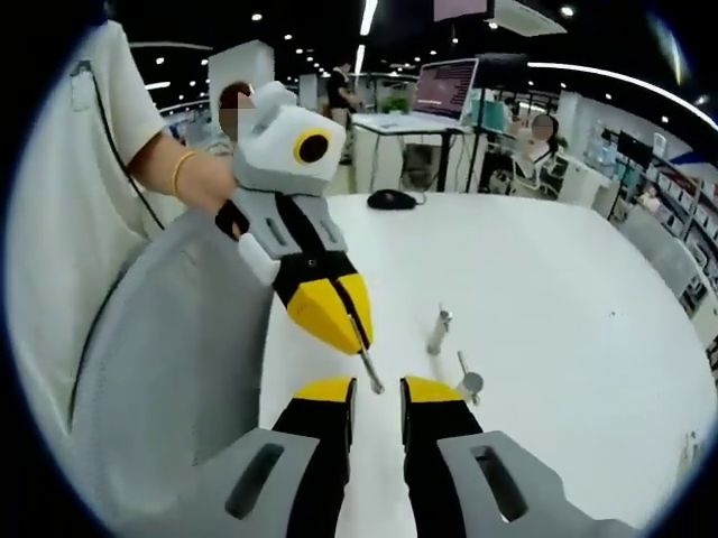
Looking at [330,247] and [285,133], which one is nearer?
[285,133]

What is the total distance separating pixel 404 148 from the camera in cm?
194.4

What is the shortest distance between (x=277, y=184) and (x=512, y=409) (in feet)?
1.000

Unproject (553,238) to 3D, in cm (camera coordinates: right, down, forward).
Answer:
(45.3, -8.8, 45.6)

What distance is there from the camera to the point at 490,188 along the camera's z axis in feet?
7.080

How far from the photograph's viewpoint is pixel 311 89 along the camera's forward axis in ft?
13.281

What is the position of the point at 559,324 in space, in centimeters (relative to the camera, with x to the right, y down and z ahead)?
(28.5, 7.7, 27.0)

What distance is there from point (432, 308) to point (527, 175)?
2291 millimetres

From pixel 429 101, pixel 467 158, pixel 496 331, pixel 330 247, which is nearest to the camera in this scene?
pixel 330 247

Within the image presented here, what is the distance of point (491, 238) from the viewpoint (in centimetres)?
43.7

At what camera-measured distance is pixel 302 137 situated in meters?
0.132

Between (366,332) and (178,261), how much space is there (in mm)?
228

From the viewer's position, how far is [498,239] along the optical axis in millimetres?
437

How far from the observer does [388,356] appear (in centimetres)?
25.2

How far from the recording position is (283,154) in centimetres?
13.4

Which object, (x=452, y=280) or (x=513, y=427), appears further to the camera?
(x=452, y=280)

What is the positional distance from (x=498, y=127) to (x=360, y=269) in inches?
71.07

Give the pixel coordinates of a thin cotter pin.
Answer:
(368, 368)
